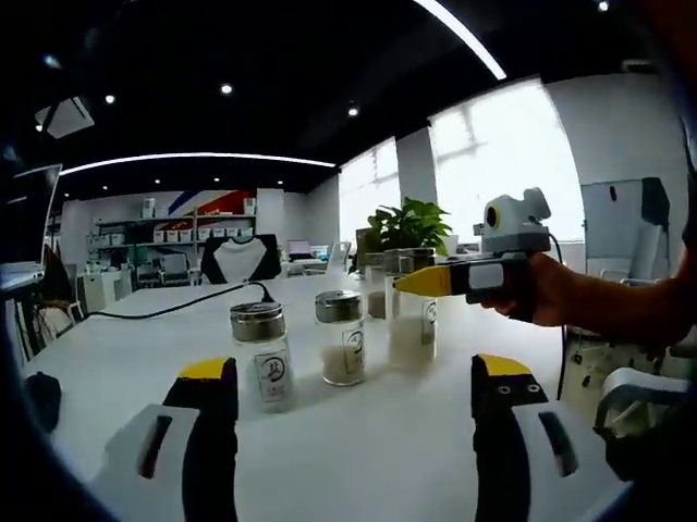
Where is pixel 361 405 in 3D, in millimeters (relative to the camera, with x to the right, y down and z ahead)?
(4, 123, 166)

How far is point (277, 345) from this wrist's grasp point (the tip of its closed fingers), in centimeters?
6.8

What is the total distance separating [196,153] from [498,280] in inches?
159.38

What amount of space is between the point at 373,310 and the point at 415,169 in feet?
9.521

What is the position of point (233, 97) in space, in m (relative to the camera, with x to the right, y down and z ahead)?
(-1.638, -2.175, 2.159)

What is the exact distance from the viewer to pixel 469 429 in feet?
0.380

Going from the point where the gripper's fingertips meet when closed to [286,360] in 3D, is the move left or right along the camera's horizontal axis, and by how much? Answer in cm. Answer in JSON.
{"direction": "left", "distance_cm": 5.2}

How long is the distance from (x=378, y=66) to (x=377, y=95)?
1.827 feet

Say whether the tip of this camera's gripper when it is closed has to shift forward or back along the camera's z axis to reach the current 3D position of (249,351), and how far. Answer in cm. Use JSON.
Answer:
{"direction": "forward", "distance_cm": 2.2}

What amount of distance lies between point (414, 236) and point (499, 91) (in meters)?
2.454

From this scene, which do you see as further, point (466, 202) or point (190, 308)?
point (466, 202)

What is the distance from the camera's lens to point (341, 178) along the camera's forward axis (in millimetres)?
4519

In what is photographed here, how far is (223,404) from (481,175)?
9.012ft

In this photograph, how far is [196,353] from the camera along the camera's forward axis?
0.783ft

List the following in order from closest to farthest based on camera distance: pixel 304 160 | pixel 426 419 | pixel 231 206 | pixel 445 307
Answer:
1. pixel 426 419
2. pixel 445 307
3. pixel 304 160
4. pixel 231 206

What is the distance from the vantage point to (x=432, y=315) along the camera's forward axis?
0.700 feet

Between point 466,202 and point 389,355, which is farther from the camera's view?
point 466,202

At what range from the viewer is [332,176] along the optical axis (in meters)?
4.752

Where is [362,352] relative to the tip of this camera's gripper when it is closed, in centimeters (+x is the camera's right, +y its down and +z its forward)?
(0.8, 3.9, 8.2)

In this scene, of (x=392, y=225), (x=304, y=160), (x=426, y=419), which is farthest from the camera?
(x=304, y=160)

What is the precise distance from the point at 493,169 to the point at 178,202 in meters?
5.969

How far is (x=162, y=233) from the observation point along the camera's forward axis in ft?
11.796

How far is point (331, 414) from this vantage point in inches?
6.00

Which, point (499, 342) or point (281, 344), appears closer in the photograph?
point (281, 344)

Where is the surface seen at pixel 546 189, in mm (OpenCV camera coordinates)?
(1839, -677, 1567)

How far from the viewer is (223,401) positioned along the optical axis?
0.069 m

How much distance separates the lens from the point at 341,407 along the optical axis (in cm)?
16.3
